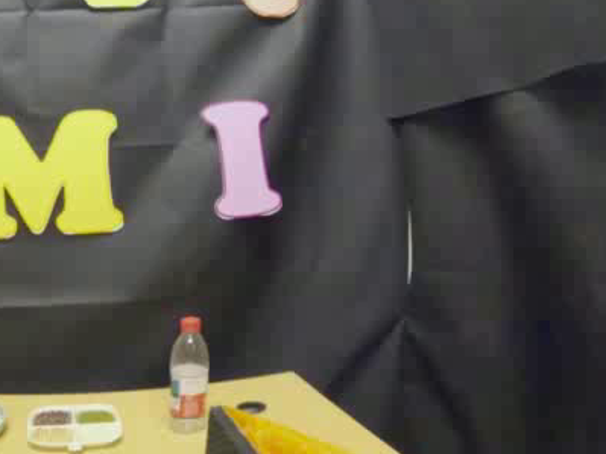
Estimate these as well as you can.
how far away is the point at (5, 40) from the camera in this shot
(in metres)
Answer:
0.921
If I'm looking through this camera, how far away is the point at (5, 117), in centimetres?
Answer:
92.9
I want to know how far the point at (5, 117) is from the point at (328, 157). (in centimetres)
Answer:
79.6
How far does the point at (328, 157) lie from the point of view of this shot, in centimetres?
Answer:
123.8
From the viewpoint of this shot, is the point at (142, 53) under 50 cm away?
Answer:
no
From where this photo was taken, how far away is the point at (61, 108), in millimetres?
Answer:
987
